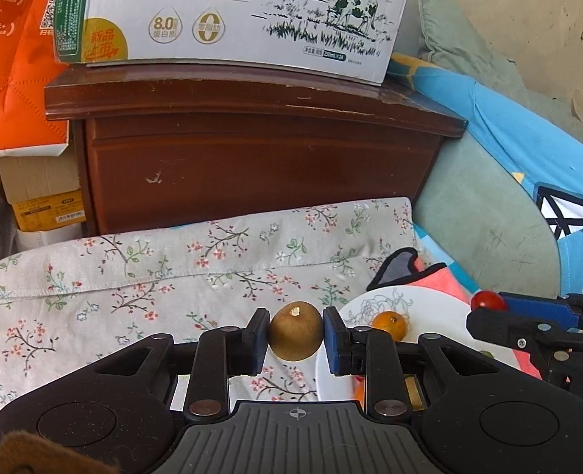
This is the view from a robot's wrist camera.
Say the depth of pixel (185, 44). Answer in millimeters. 240 mm
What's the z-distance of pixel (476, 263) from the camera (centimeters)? 39.5 cm
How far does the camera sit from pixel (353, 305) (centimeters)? 28.0 cm
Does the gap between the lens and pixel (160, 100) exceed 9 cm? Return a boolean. true
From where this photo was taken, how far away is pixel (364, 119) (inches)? 12.0 in
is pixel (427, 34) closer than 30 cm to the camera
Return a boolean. false
